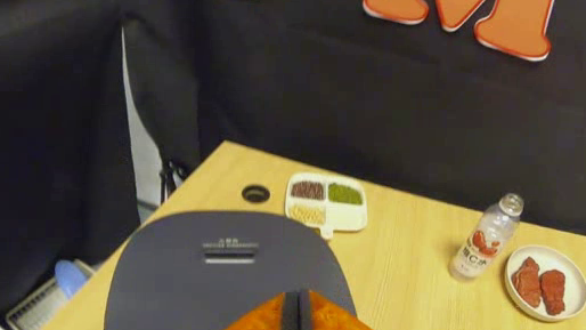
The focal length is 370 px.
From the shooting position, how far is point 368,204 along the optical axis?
0.751m

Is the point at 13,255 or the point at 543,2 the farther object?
the point at 13,255

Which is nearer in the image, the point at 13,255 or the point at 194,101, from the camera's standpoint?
the point at 13,255

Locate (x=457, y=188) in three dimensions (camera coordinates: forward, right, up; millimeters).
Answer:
(766, 374, -66)

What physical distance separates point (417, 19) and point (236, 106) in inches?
19.76

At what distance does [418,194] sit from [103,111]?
0.871 meters

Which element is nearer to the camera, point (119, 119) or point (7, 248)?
point (7, 248)

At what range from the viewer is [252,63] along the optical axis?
80.1cm

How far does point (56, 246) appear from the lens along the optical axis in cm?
86.5

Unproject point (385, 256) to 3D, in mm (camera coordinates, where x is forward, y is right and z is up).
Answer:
(620, 166, -187)

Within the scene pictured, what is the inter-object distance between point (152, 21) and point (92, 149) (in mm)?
437

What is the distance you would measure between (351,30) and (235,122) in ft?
1.379

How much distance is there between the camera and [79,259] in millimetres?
971

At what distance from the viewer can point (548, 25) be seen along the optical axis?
48.6 cm

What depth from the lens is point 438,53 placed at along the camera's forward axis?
615 millimetres

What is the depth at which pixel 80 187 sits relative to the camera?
2.999 ft

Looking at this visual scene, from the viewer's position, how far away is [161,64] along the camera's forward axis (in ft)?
3.084

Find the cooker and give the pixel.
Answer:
(221, 284)
